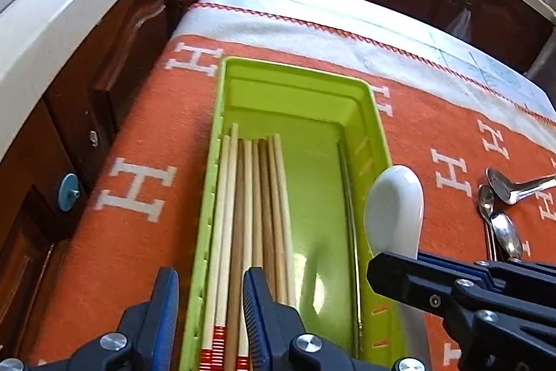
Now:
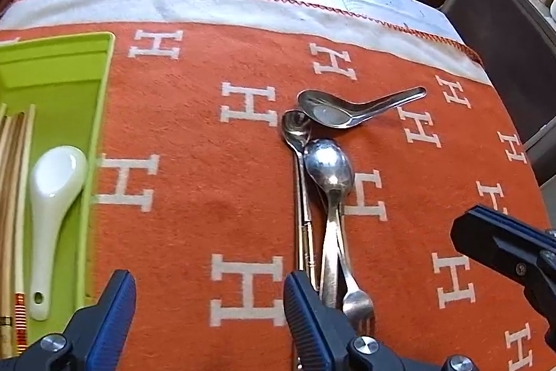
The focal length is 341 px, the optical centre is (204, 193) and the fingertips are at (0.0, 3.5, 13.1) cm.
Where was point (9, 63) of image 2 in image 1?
[245, 81]
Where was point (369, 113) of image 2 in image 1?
[523, 192]
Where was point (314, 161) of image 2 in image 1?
[499, 231]
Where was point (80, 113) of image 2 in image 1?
[320, 154]
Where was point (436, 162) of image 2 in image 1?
out of view
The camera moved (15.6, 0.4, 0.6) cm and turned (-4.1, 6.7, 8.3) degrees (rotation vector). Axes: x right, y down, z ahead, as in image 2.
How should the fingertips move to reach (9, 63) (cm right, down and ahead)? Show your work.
Match in image 1: (245, 81)
Lens distortion: too large to triangulate
Depth by eye ≈ 23.9 cm
Right of the camera ≈ -16.5 cm
Down from the camera ≈ -11.0 cm
Offset = (right, down, depth) - fingertips = (-16.5, -11.0, 23.9) - (0.0, 3.5, 13.1) = (-16.5, -14.5, 10.8) cm
Is that point where the fingertips would close? no
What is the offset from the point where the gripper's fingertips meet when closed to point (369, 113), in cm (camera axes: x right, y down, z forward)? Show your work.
Match in image 1: (523, 192)
Lens distortion: too large to triangulate
Depth by eye ≈ 26.7 cm
Right of the camera ≈ 14.4 cm
Down from the camera ≈ -7.1 cm
Offset = (right, down, depth) - fingertips = (14.4, -7.1, 26.7) - (0.0, 3.5, 13.1) = (14.4, -10.6, 13.6) cm
Is that point where the fingertips would close? no
